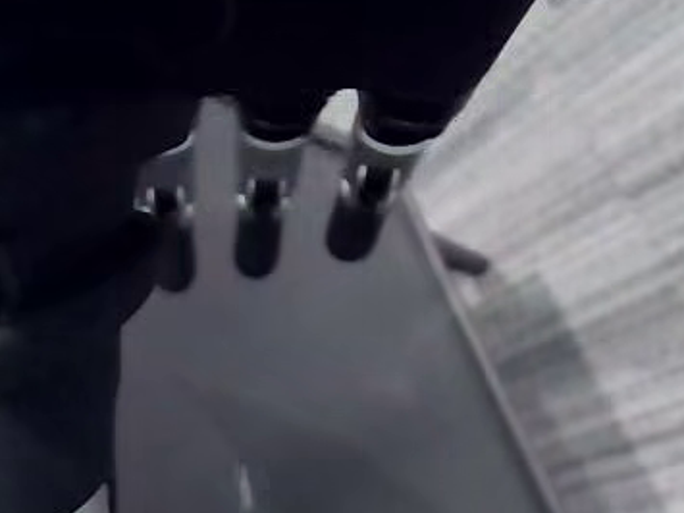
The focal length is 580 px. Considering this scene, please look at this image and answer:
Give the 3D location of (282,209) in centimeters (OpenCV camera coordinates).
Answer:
(-1.6, -1.3, 16.0)

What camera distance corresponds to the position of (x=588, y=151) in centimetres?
64.5

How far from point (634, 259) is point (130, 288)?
61.8 centimetres

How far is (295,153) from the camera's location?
0.144 metres

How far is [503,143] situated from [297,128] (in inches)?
23.49

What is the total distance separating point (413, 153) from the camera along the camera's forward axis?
0.144 m

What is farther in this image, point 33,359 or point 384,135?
point 384,135

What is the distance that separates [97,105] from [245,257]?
0.400ft

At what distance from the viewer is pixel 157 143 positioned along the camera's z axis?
6.3 centimetres

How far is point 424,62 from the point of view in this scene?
0.279 ft

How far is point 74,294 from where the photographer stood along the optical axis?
0.197 ft

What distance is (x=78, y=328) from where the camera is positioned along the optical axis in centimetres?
6.2

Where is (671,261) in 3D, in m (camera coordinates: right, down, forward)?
(0.288, 0.009, 0.598)

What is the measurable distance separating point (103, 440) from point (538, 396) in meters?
0.636

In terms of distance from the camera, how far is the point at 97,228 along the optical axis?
0.060 meters

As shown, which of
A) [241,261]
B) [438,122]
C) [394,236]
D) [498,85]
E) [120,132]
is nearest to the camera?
[120,132]

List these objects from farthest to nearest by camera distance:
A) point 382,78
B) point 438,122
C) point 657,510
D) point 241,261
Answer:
point 657,510 → point 241,261 → point 438,122 → point 382,78

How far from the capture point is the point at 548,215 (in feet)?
2.172

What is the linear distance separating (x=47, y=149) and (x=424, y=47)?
5.1 centimetres

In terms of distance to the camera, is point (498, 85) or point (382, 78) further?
point (498, 85)

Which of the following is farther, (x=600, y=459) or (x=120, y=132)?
(x=600, y=459)

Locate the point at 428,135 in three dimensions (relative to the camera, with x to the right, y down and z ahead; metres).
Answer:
(0.018, -0.025, 0.137)
